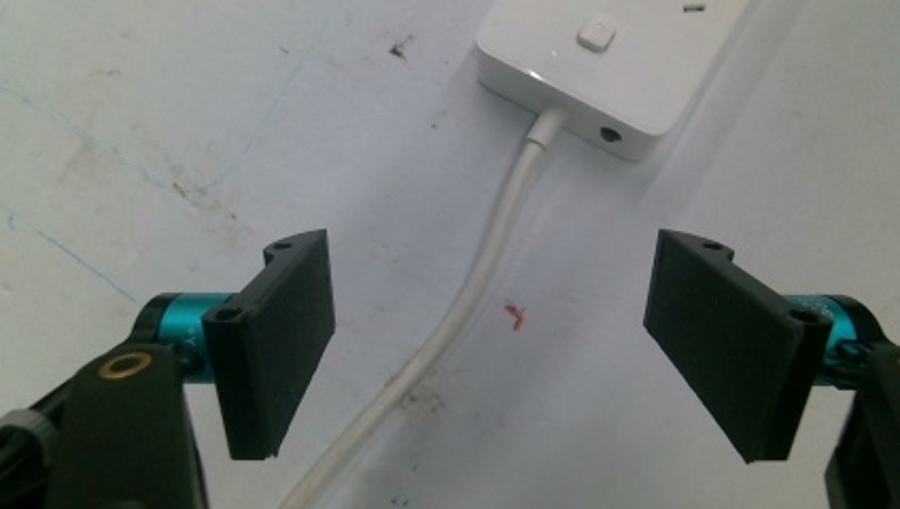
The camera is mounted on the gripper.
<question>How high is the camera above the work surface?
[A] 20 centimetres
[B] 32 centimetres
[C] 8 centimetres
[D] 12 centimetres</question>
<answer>A</answer>
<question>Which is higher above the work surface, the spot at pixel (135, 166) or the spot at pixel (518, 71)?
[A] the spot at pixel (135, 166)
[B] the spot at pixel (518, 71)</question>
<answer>B</answer>
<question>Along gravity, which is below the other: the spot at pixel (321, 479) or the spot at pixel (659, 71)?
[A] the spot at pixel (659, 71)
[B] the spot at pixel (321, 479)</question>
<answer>B</answer>
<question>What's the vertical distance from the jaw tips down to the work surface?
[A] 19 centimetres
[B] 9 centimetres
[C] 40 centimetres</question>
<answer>B</answer>
